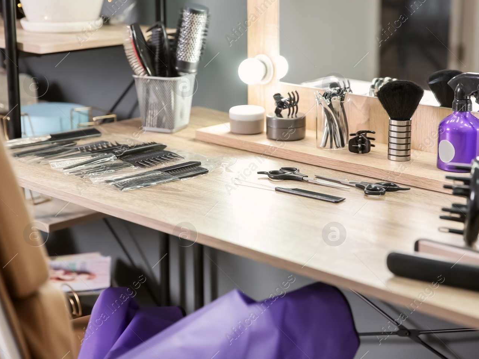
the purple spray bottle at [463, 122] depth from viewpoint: 1.43 meters
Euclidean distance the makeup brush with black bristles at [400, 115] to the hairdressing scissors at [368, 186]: 0.15 meters
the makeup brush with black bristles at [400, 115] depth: 1.48 meters
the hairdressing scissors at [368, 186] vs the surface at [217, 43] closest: the hairdressing scissors at [368, 186]
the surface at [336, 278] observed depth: 1.15 meters
